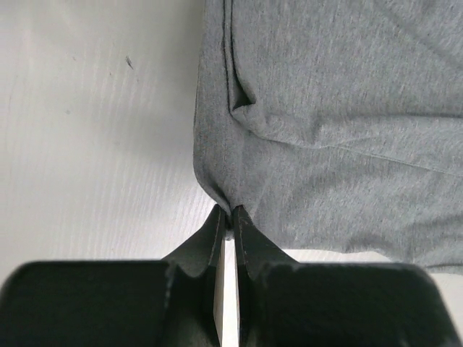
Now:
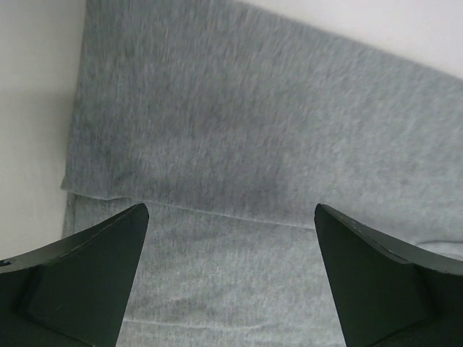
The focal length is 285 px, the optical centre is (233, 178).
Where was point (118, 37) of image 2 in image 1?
out of view
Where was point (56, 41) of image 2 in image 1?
out of view
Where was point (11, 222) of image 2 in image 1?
out of view
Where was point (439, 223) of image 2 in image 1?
out of view
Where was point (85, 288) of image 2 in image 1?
on the gripper
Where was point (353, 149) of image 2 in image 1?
out of view
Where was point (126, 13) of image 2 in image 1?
out of view
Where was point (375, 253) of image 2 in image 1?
on the gripper
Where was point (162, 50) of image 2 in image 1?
out of view
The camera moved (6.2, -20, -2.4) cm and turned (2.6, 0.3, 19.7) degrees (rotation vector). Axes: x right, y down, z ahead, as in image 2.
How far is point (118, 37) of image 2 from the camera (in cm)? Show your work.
Match in image 1: out of view, so can't triangulate
Depth: about 14.8 cm
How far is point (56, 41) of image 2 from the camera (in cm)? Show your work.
Match in image 1: out of view, so can't triangulate
Depth: about 14.4 cm
